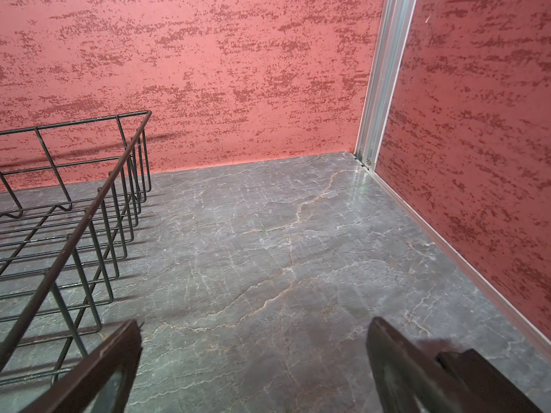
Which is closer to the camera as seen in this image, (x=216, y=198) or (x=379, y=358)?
(x=379, y=358)

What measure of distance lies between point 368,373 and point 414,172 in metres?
0.318

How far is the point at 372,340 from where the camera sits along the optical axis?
0.304 ft

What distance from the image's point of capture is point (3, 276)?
23.6 centimetres

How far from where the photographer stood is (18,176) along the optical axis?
0.402 meters

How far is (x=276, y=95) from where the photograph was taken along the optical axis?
421 millimetres

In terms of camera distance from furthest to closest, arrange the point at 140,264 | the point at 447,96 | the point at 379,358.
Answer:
the point at 447,96, the point at 140,264, the point at 379,358

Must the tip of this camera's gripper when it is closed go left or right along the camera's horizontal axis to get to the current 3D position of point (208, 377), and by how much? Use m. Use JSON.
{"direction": "left", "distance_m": 0.042}

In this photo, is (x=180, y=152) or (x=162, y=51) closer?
(x=162, y=51)

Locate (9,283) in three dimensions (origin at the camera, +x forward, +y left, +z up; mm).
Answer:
(235, 305, -83)

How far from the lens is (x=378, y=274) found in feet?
0.848

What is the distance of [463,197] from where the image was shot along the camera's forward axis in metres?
0.330

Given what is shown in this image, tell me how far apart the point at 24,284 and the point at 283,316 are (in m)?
0.292

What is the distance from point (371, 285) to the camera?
0.249m

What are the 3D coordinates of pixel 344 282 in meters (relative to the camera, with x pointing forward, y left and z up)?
(0.251, -0.069, -0.073)

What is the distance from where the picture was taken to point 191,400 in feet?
0.556

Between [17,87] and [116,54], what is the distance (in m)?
0.173

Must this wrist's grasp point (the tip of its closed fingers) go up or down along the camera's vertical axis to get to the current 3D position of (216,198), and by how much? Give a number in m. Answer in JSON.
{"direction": "up", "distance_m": 0.061}

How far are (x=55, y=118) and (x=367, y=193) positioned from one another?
21.06 inches

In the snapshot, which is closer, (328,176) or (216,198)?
(216,198)

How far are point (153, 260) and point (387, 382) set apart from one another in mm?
259

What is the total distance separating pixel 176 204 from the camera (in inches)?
13.69

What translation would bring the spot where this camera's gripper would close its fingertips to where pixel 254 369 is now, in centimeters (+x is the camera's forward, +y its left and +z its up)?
(9.2, 0.6, -7.4)

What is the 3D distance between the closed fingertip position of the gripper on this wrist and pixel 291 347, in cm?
12.6

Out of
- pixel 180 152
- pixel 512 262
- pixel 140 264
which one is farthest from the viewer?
pixel 180 152

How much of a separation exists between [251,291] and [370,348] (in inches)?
6.34

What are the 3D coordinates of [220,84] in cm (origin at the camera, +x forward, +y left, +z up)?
(38.8, 9.6, 19.8)
